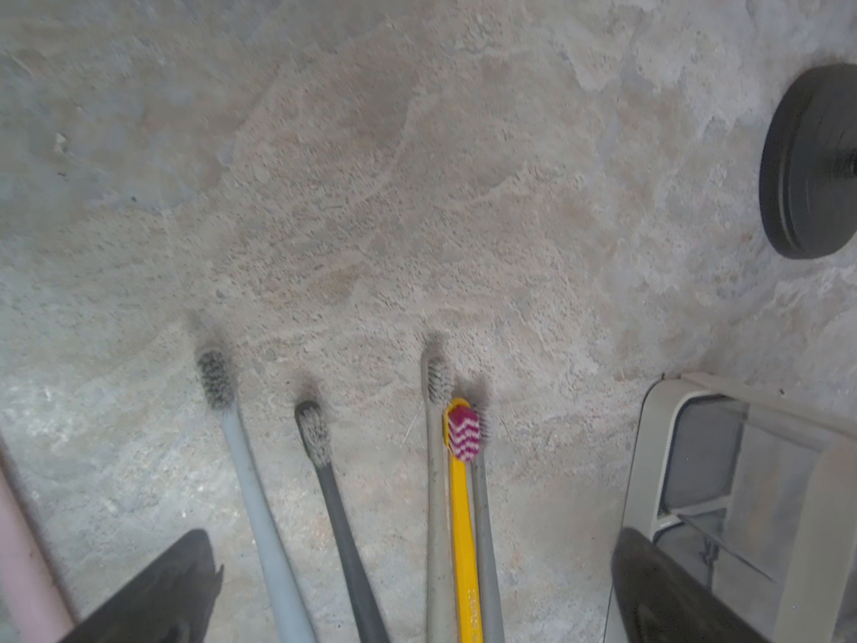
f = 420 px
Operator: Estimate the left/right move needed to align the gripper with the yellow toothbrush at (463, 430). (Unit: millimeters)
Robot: right by 20 mm
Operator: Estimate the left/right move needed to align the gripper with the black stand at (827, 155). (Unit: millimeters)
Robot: right by 251 mm
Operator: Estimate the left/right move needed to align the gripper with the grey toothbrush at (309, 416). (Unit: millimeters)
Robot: left by 39 mm
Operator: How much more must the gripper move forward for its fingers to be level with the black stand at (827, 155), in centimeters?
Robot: 20.3 cm
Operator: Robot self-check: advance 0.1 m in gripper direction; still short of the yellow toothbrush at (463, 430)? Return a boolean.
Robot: false
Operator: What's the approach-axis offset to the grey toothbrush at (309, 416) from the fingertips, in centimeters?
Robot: 5.8 cm
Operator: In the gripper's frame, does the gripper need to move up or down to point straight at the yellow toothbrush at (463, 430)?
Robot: down
